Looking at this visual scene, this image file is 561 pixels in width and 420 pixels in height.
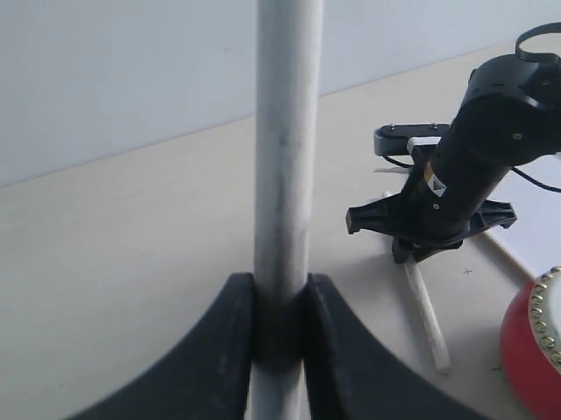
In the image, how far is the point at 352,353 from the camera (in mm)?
78

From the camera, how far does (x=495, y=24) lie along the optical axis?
749 millimetres

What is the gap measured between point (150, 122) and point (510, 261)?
51.6cm

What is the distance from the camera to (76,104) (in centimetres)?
59.8

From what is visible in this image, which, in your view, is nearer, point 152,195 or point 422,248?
point 422,248

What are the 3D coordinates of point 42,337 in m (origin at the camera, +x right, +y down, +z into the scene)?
(-0.255, 0.159, 0.471)

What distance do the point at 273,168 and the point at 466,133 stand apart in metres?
0.253

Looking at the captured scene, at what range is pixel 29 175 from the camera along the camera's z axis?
649mm

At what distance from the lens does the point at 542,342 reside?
321mm

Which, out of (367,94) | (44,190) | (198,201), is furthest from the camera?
(367,94)

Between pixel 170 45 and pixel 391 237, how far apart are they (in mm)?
382

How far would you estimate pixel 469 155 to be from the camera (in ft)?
1.038

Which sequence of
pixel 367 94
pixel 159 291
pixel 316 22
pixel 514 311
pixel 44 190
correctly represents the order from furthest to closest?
pixel 367 94 → pixel 44 190 → pixel 159 291 → pixel 514 311 → pixel 316 22

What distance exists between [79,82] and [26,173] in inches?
6.90

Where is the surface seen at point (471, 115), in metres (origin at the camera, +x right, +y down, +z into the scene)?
(0.132, -0.052, 0.299)

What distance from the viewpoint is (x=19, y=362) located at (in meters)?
0.454

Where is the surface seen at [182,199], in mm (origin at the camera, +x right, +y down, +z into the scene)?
(-132, 13, 593)

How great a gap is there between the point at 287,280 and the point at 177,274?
433 mm

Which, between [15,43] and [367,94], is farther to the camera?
[367,94]

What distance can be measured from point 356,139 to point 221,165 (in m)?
0.205

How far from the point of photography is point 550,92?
26.9cm

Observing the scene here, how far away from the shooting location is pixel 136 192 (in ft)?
2.008

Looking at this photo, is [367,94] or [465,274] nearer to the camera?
[465,274]
